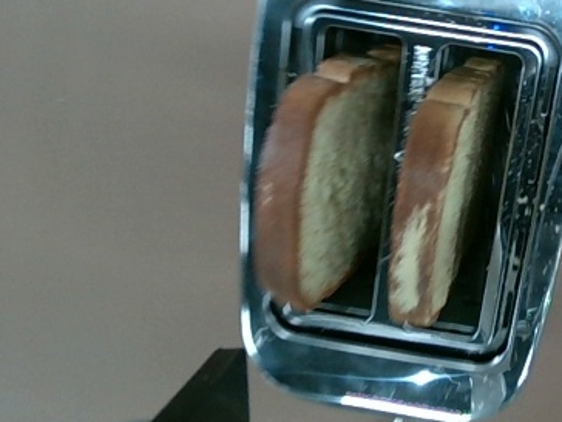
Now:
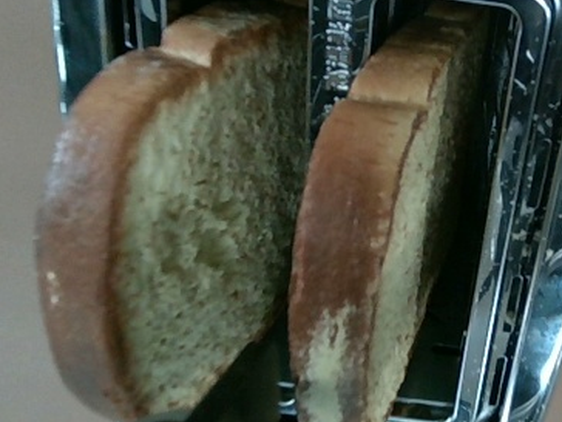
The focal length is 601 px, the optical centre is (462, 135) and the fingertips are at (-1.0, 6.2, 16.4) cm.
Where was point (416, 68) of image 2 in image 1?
[462, 88]
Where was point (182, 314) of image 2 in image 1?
[319, 231]
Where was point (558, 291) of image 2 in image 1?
[549, 235]
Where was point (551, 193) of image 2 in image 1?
[542, 170]
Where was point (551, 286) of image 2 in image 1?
[544, 230]
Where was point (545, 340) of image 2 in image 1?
[541, 276]
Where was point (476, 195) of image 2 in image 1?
[492, 195]
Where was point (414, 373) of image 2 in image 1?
[450, 309]
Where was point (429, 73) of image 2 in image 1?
[471, 91]
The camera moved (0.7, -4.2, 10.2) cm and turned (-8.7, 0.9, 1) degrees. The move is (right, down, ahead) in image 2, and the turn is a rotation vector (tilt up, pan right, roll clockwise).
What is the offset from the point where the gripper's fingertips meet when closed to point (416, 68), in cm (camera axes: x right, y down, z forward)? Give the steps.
Same point in image 1: (462, 88)
Lens distortion: small
Corrected for the turn = (462, 88) rotated by (8.7, -0.9, -1) degrees = (451, -6)
Disparity in y = -6 - 68 = -74 px
Pixels from centre = -6 - 135 = -141 px
Depth = (focal length · move down - pixels from centre · move ahead) / disparity = (601 · (-4.2) - (-141) · 10.2) / (-74) = (-2524.2 - (-1438.2)) / (-74) = -1086 / (-74) = 14.7 cm
Right of the camera = (x - centre x) · depth / focal length = (416 - 462) · 14.7 / 601 = -1.1 cm
Down from the camera = (y - centre y) · depth / focal length = (68 - 135) · 14.7 / 601 = -1.6 cm
Offset = (right, down, depth) - fingertips = (-1.1, -1.6, 14.7) - (-1.0, 6.2, 16.4) = (-0.1, -7.8, -1.7) cm
Would closing now pinch that exact spot? no
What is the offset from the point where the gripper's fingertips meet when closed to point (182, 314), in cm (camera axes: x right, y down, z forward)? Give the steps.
Same point in image 1: (319, 231)
Lens distortion: small
Corrected for the turn = (319, 231) rotated by (8.7, -0.9, -1) degrees = (312, 142)
Disparity in y = 142 - 314 = -172 px
Pixels from centre = 142 - 135 = 7 px
Depth = (focal length · move down - pixels from centre · move ahead) / disparity = (601 · (-4.2) - 7 · 10.2) / (-172) = (-2524.2 - 71.4) / (-172) = -2595.6 / (-172) = 15.1 cm
Right of the camera = (x - centre x) · depth / focal length = (182 - 462) · 15.1 / 601 = -7.0 cm
Down from the camera = (y - centre y) · depth / focal length = (314 - 135) · 15.1 / 601 = 4.5 cm
Offset = (right, down, depth) - fingertips = (-7.0, 4.5, 15.1) - (-1.0, 6.2, 16.4) = (-6.0, -1.7, -1.3) cm
Would closing now pinch that exact spot? no
